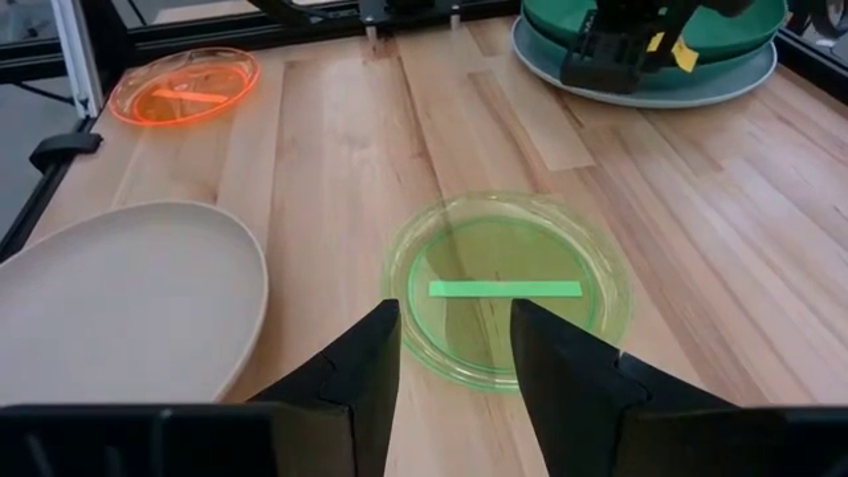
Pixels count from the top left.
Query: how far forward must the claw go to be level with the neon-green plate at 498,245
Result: about 19 cm
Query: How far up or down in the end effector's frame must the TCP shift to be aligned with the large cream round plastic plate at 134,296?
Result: down: 8 cm
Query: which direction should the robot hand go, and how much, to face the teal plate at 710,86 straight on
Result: right: 25 cm / up: 5 cm
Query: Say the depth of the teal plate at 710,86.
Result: about 39 cm
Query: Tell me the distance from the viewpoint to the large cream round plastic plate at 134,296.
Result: about 29 cm
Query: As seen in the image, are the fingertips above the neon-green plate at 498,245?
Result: no
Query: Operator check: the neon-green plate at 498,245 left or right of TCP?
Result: right
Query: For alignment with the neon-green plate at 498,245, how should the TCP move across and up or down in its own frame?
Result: right: 4 cm / down: 5 cm
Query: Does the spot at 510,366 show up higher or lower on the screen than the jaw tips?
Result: lower
